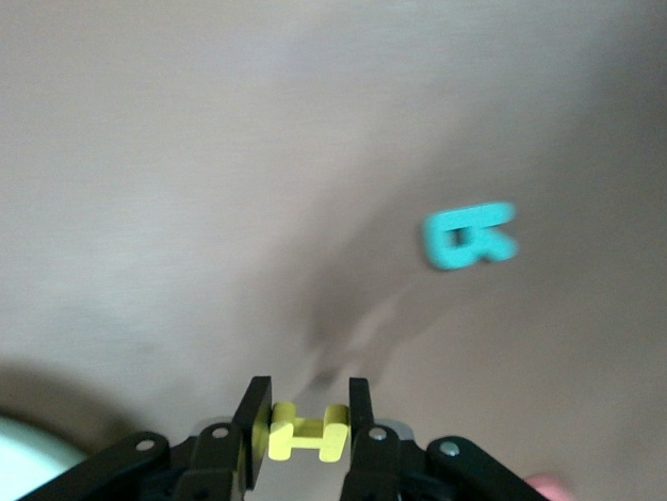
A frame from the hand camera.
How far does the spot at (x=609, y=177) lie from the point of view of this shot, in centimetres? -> about 17.9 cm
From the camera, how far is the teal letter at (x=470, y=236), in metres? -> about 0.175 m
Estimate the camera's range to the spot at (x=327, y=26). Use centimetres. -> about 16.1 cm
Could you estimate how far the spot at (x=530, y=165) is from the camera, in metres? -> about 0.177 m
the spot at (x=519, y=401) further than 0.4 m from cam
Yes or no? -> no
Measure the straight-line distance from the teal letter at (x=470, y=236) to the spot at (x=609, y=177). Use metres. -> about 0.068 m
